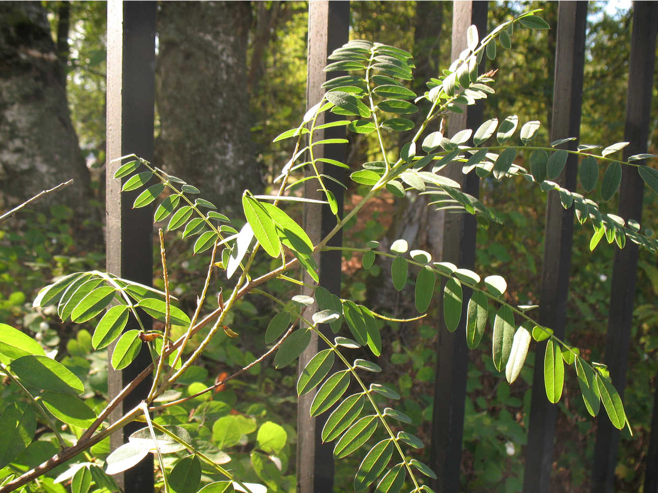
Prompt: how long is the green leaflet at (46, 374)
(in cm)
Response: About 4.2 cm.

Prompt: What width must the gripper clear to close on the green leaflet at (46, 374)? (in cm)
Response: Around 1.7 cm, I'd say.

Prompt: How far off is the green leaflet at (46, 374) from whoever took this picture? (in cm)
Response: The camera is 39.4 cm from the green leaflet at (46, 374).

